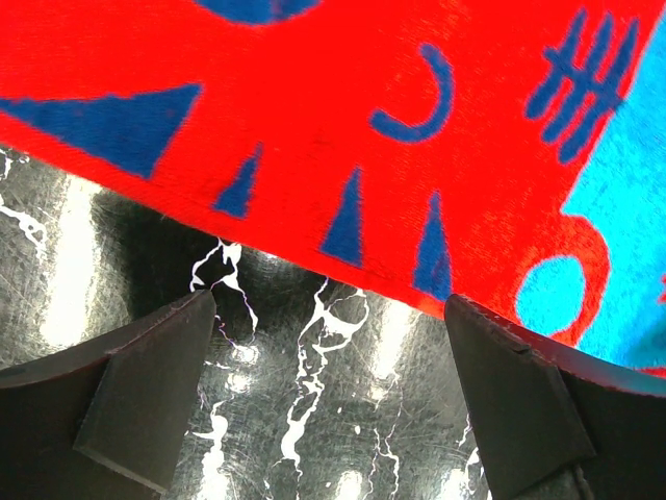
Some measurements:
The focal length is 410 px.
Input: Distance of the spot at (168, 221) relative to the spot at (307, 63)?
[A] 7.5 centimetres
[B] 4.4 centimetres
Output: A
Input: What depth does the camera see the spot at (307, 63) at?
[A] 3.6 centimetres
[B] 29.2 centimetres
[C] 14.5 centimetres
[D] 7.2 centimetres
Output: C
Input: Estimate the camera's range to the spot at (16, 308).
[A] 13.3 centimetres
[B] 24.2 centimetres
Output: A
Input: the camera and the spot at (316, 470) more than 44 centimetres apart?
[A] No
[B] Yes
Output: A
